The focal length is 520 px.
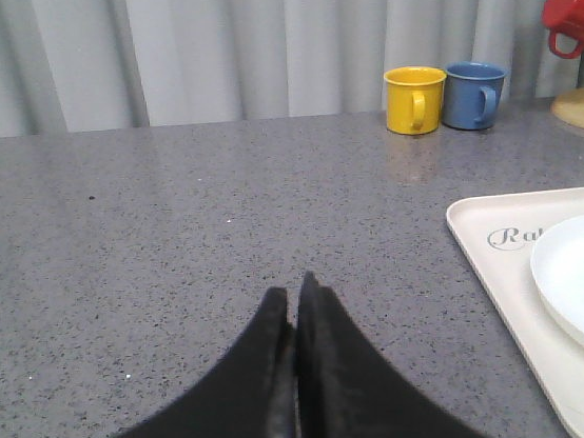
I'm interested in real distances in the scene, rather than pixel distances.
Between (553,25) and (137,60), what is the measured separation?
517 millimetres

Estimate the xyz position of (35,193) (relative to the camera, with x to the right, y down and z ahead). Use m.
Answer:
(-0.280, -0.028, 0.575)

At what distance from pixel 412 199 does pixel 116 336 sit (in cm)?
29.5

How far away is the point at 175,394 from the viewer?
0.320m

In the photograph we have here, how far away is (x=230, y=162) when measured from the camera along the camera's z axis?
612 mm

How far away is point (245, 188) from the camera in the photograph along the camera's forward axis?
0.550 metres

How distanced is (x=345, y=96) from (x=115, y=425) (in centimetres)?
54.9

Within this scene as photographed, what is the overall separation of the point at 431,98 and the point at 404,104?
0.108ft

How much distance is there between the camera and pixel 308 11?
0.664 metres

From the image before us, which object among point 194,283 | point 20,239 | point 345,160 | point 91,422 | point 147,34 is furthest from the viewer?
point 147,34

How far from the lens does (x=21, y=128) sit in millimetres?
734

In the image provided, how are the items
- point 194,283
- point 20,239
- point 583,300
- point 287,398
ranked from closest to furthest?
point 287,398, point 583,300, point 194,283, point 20,239

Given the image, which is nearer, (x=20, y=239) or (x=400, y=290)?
(x=400, y=290)

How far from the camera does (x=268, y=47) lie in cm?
69.4

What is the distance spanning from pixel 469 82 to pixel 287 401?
60.0cm

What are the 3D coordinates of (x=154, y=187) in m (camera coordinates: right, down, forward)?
(-0.150, -0.034, 0.567)

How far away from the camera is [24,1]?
2.165 ft

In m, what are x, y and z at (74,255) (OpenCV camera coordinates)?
(-0.191, 0.032, 0.463)

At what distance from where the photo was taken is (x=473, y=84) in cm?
60.9

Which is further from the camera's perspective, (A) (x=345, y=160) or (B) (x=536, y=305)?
(A) (x=345, y=160)

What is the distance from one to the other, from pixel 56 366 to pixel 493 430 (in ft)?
0.894

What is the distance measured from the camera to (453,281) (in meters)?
0.391

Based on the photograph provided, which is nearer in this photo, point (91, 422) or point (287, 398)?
point (287, 398)
